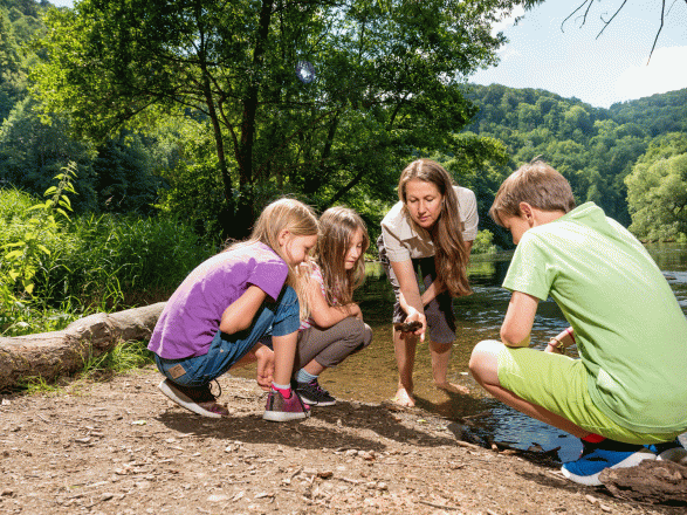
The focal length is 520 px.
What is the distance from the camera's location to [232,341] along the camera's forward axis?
2484 mm

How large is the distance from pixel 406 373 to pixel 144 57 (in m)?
9.55

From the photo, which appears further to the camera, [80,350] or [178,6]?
[178,6]

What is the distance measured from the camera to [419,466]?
1.99 meters

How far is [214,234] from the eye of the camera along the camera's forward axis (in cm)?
1038

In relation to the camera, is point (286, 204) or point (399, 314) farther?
point (399, 314)

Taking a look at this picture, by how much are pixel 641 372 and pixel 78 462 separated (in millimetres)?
1973

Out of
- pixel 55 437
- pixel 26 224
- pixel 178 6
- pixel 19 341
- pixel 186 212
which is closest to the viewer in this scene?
pixel 55 437

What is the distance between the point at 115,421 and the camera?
2.41 m

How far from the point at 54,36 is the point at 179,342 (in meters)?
11.8

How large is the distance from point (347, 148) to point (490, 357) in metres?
10.8

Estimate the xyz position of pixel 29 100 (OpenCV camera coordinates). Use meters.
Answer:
(-21.41, -10.79, 36.82)

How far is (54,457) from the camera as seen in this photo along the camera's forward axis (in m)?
1.96

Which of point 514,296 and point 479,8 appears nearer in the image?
point 514,296

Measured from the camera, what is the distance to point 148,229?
6038mm

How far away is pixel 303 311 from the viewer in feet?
9.74

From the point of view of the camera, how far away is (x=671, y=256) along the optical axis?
70.3 ft

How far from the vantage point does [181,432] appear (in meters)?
2.28

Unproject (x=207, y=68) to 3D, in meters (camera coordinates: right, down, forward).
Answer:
(-3.03, -4.24, 11.81)

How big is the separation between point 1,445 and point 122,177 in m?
36.0

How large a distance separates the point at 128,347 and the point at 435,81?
12322 millimetres

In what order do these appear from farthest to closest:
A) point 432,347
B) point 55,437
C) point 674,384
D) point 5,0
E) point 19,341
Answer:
1. point 5,0
2. point 432,347
3. point 19,341
4. point 55,437
5. point 674,384

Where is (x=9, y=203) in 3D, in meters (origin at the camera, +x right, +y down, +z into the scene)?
(-3.24, -0.53, 5.25)
